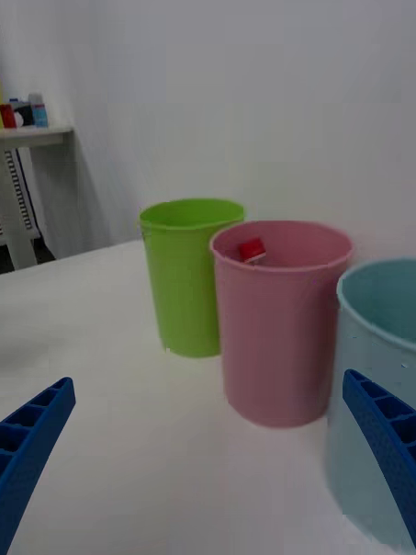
1. Estimate the extra distance from the camera to point 21,5 compared with point 354,175.
1.090m.
2. What's the camera depth reading for point 255,255?
0.482m.
3. Which has the larger distance to the camera, point 168,16 or the green bin located at 186,276?
Point 168,16.
4. Say the depth of the red cap located at 252,251.
0.481m.
5. What depth would a depth sensor at the camera report for point 231,515?
0.354m.
